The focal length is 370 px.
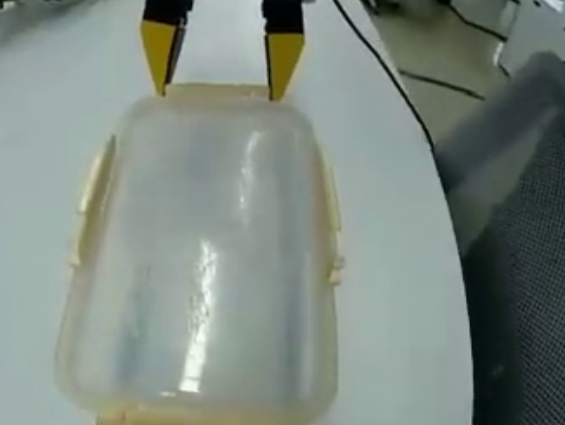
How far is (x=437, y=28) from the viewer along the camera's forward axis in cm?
268.0

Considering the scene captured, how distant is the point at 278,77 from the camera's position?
203mm

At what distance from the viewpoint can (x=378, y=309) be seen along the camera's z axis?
0.25 m

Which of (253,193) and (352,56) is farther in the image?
(352,56)

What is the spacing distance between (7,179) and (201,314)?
0.25m

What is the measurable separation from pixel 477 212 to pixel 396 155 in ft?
0.32

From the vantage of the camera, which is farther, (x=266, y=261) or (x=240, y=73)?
(x=240, y=73)

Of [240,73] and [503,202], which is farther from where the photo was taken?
[240,73]

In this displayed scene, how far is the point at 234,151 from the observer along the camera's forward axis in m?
0.21

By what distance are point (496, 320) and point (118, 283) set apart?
0.29 meters

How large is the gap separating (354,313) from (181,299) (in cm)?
12.4

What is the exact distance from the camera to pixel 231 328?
17.2 cm

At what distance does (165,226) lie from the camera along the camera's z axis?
18.9 centimetres

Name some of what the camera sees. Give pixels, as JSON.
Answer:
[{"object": "clear plastic container", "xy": [200, 261]}, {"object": "grey mesh chair", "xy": [560, 313]}]

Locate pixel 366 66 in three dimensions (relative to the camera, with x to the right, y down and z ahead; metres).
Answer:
(0.116, -0.189, 0.446)

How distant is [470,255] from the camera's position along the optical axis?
12.40 inches

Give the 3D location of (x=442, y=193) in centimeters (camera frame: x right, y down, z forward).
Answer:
(15.4, -2.2, 32.8)

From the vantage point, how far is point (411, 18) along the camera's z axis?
2.71 metres
